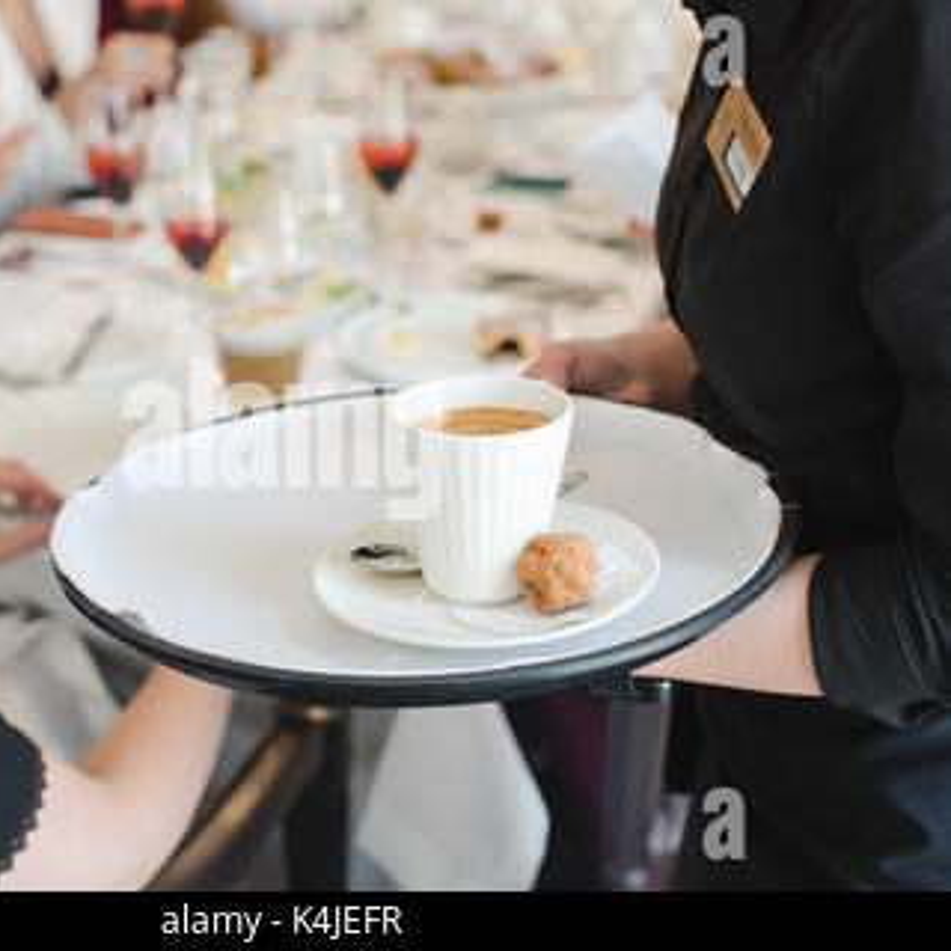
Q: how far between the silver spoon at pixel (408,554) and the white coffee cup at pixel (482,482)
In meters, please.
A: ~0.069 meters
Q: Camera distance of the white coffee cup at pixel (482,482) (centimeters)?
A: 83.6 centimeters from the camera.
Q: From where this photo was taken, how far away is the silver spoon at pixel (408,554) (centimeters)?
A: Approximately 88.8 centimeters.
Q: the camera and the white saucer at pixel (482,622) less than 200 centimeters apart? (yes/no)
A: yes
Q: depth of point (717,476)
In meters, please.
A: Maybe 0.929 meters.
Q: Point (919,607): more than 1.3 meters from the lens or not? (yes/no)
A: no
